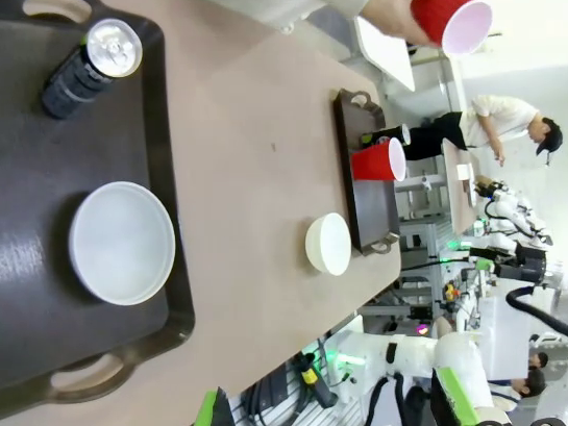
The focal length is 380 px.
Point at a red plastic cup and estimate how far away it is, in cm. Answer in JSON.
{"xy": [380, 163], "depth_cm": 80.2}
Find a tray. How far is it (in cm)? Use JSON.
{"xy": [45, 327], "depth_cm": 29.0}
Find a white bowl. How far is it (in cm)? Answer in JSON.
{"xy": [121, 233], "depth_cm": 36.1}
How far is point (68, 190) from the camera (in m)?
0.319
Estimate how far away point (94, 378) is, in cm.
33.7
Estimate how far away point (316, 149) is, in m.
0.753
